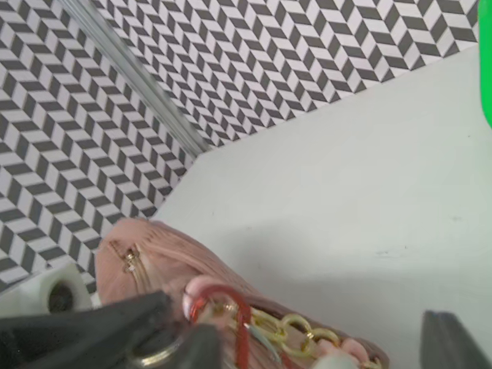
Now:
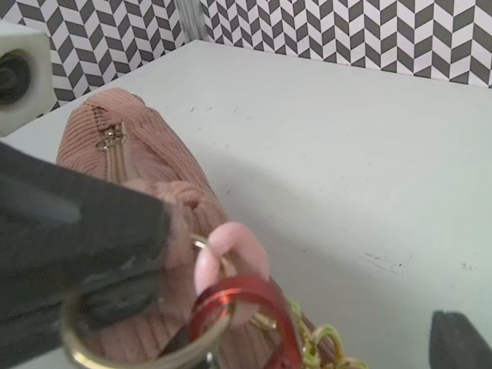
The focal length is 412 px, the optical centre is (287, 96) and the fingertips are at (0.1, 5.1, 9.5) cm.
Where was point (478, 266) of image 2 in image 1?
[467, 214]
